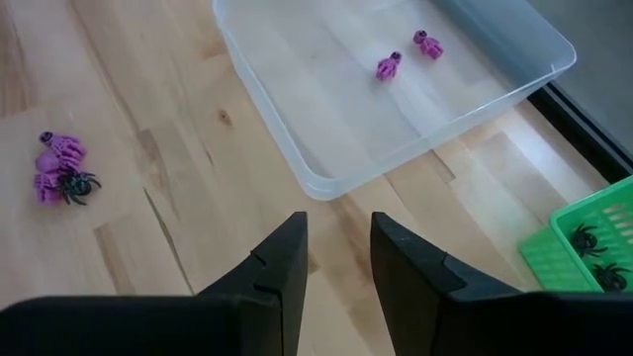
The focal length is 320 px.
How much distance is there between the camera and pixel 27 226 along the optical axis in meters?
0.23

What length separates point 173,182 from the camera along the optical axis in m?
0.26

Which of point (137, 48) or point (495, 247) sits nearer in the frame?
point (495, 247)

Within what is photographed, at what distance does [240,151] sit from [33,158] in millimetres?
163

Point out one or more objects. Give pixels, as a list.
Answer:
- clear bin [397, 89]

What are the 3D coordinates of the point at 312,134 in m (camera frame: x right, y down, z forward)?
(-0.001, -0.038, 0.284)

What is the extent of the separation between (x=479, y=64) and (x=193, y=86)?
287 millimetres

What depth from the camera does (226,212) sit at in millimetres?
251

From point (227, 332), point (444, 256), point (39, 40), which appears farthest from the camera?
point (39, 40)

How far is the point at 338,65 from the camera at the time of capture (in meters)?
0.32

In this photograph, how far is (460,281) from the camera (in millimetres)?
64

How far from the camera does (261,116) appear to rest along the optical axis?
288mm

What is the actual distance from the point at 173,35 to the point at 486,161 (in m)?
0.32

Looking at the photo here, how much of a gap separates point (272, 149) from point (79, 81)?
18.5cm

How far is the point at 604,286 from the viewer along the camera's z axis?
0.815ft

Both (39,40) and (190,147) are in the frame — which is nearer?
(190,147)

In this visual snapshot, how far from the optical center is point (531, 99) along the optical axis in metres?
0.32

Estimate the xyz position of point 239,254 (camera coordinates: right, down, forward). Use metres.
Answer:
(-0.054, 0.057, 0.239)
